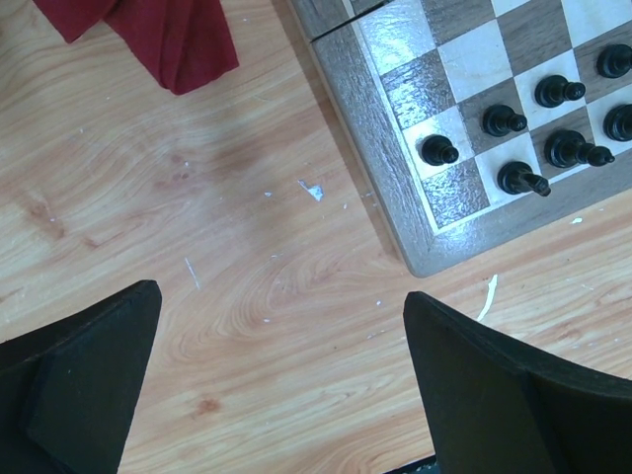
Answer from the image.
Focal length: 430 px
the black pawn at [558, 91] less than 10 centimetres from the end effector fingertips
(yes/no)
No.
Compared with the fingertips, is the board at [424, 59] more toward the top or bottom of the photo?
Top.
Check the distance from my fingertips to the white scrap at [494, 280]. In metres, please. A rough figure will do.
0.19 metres.
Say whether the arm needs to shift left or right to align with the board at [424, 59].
Right.
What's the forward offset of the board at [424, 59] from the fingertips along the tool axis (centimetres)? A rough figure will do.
12 centimetres.
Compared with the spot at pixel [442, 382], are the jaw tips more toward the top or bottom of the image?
Top.
